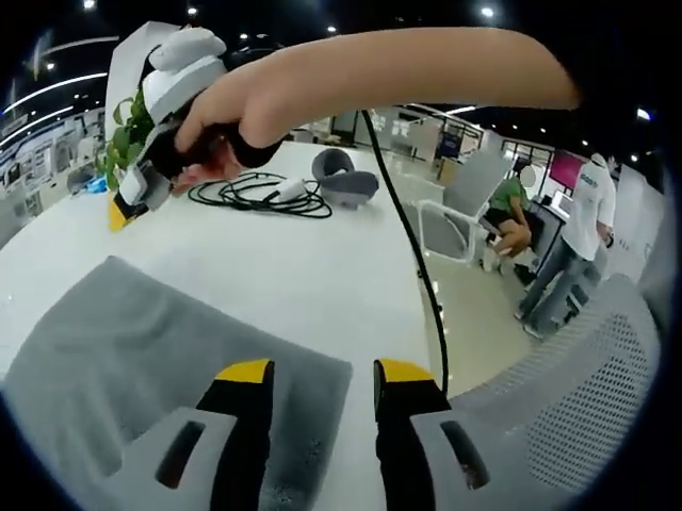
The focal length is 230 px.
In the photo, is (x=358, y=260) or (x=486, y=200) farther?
(x=486, y=200)

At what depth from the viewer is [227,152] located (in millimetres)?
152

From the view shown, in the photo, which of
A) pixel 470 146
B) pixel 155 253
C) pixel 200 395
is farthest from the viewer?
pixel 470 146

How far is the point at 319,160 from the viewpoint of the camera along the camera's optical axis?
1.567 ft

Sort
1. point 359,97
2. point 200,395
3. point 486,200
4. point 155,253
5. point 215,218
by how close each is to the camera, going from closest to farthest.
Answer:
1. point 359,97
2. point 200,395
3. point 155,253
4. point 215,218
5. point 486,200

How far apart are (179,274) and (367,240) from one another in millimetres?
265

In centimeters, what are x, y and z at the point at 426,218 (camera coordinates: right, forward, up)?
(54.3, 121.8, 23.4)

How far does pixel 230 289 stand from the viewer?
8.37 inches

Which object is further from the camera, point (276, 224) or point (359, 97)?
point (276, 224)

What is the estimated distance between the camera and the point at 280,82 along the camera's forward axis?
9.1cm

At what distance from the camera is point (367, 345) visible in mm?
185

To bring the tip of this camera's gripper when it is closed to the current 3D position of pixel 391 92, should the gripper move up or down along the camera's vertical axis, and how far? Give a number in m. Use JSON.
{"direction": "up", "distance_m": 0.137}

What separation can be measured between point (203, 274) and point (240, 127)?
166 mm

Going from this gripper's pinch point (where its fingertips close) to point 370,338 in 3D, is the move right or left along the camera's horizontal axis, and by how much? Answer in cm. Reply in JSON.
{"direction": "right", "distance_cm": 3.6}

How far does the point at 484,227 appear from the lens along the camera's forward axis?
6.326ft

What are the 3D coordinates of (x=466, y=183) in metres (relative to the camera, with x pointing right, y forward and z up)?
(0.752, 1.064, 0.426)

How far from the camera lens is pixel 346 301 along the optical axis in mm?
227

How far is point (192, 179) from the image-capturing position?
0.475 feet

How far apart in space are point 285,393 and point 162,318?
13.2 cm

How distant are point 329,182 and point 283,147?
839mm

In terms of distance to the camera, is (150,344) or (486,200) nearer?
(150,344)

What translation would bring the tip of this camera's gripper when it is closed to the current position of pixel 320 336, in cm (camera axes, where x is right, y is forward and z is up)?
(-0.8, 6.1, -1.6)

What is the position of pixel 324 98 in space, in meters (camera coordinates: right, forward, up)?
(-0.004, 0.097, 0.085)

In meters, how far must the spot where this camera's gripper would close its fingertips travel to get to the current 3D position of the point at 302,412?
0.056

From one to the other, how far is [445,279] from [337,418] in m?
1.836

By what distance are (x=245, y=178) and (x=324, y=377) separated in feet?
1.667

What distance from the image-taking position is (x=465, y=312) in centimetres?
141.4
